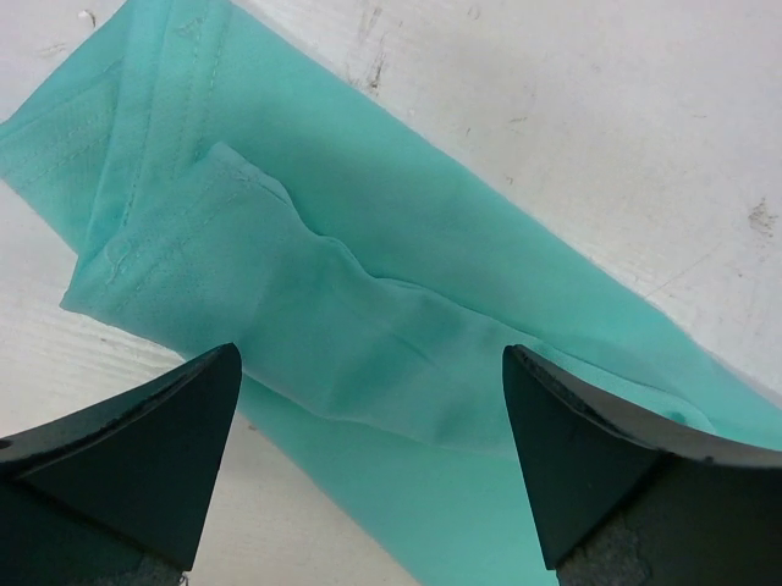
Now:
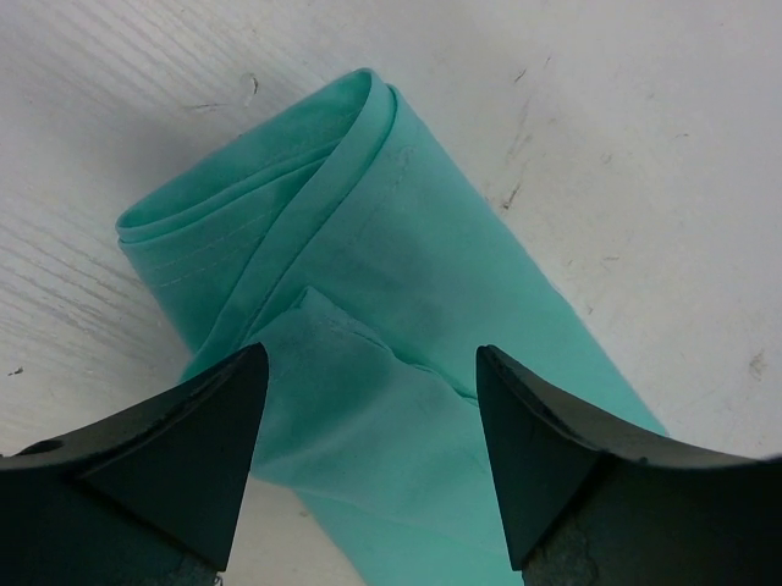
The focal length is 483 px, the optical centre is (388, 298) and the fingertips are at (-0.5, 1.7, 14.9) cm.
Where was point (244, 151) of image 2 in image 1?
[78, 68]
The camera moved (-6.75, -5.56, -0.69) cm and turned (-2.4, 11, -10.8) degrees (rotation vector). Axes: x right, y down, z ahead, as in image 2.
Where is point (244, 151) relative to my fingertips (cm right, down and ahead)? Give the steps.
Same point in image 1: (78, 68)
Lens distortion: small
Without the rotation = (78, 68) rotated by (2.4, -11, 10.8) degrees = (-20, -70)
Shift in x = -20 − 244 = -264 px
Pixels from centre = -20 − 388 = -408 px
Depth = (focal length × move right − pixels from centre × move ahead) ÷ shift = (483 × (-6.75) − (-408) × (-0.69)) ÷ (-264) = (-3260.25 − 281.52) ÷ (-264) = -3541.77 ÷ (-264) = 13.4 cm
Right of the camera = (x − centre x) × depth ÷ focal length = (244 − 388) × 13.4 ÷ 483 = -4.0 cm
Down from the camera = (y − centre y) × depth ÷ focal length = (151 − 298) × 13.4 ÷ 483 = -4.1 cm
From the fingertips = (right, down, depth) − fingertips = (-4.0, -4.1, 13.4) − (-0.5, 1.7, 14.9) = (-3.5, -5.8, -1.5) cm
If I closed now, would that point be between the fingertips? no
